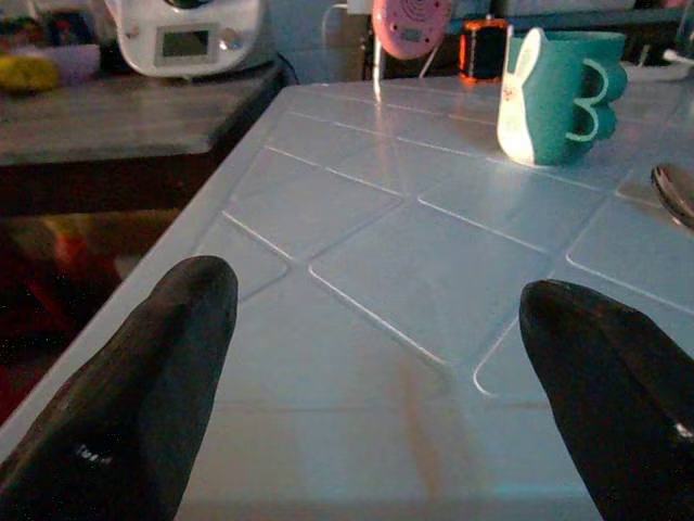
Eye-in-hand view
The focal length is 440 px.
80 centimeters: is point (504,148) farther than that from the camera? no
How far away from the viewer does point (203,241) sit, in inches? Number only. 10.4
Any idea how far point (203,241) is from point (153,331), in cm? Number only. 20.4
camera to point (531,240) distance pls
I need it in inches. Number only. 9.7
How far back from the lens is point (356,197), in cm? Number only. 31.1
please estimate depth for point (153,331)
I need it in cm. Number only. 6.9
